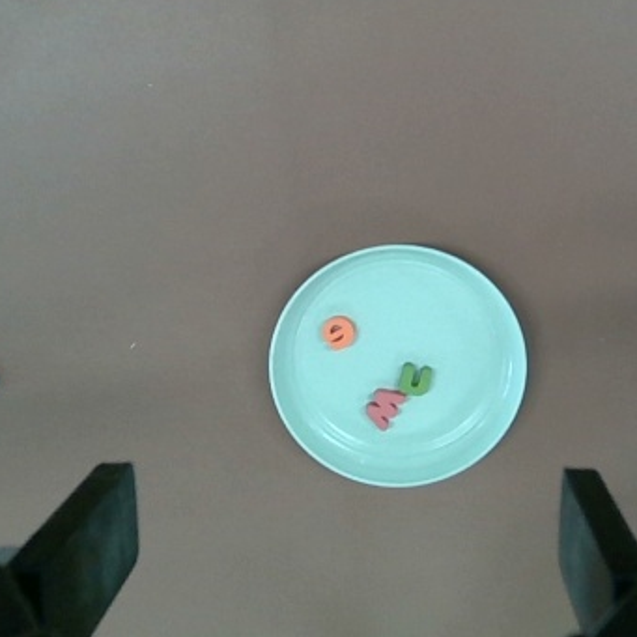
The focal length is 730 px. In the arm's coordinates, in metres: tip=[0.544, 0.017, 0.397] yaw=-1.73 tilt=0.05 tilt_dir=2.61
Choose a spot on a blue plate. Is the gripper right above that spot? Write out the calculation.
Blue plate: pixel (421, 307)
Going straight down, the gripper lands at: (392, 214)
Gap right in the image ≈ 0.022 m
Gap up in the image ≈ -0.072 m
Image right, in the arm's axes = (cos(yaw), sin(yaw)) = (cos(-1.73), sin(-1.73)) = (-0.159, -0.987)
Image up, in the arm's axes = (-sin(yaw), cos(yaw)) = (0.987, -0.159)
Move = gap right * image right + gap up * image up = 0.022 * (-0.159, -0.987) + (-0.072) * (0.987, -0.159) = (-0.075, -0.010) m
New position = tip + move = (0.544, 0.017) + (-0.075, -0.010) = (0.469, 0.007) m
Distance to move = sqrt((-0.075)^2 + (-0.010)^2) = 0.076 m
Lined up (within 0.02 m)? 0.076 >= 0.02, so no
